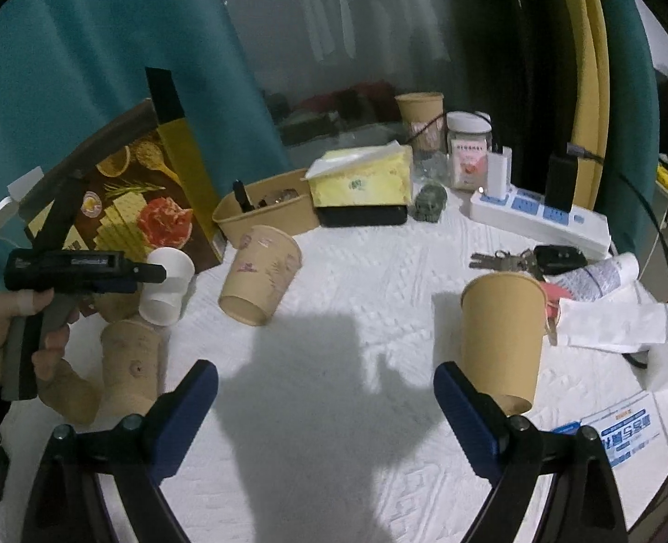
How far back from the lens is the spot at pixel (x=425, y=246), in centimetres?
I'd estimate 31.1 cm.
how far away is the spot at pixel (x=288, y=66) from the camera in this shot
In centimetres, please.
58.6 cm or so.
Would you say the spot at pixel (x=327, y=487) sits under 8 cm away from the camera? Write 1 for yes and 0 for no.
0
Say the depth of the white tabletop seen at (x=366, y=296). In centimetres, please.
I'd say 27.5 cm.
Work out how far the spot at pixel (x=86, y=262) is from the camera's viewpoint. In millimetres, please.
Depth: 168 mm.
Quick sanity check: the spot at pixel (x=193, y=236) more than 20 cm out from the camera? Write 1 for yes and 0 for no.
1
